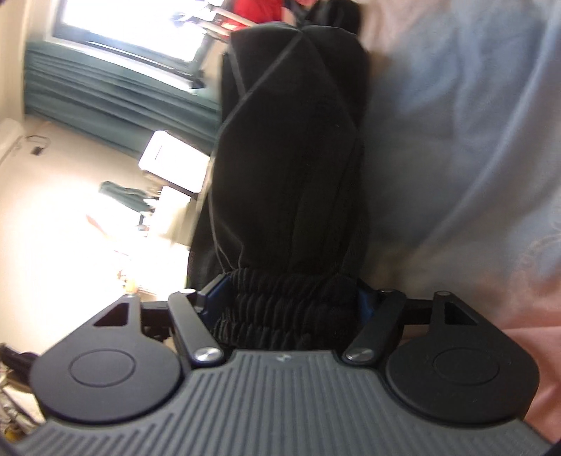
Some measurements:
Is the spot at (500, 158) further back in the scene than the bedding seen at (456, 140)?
no
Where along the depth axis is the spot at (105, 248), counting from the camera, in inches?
Its depth is about 56.7 in.
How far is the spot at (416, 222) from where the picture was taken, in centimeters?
That's 15.5 cm.
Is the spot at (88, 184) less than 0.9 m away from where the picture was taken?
no
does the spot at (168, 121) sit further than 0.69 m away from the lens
yes
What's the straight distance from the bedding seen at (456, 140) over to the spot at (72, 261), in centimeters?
188.2 cm
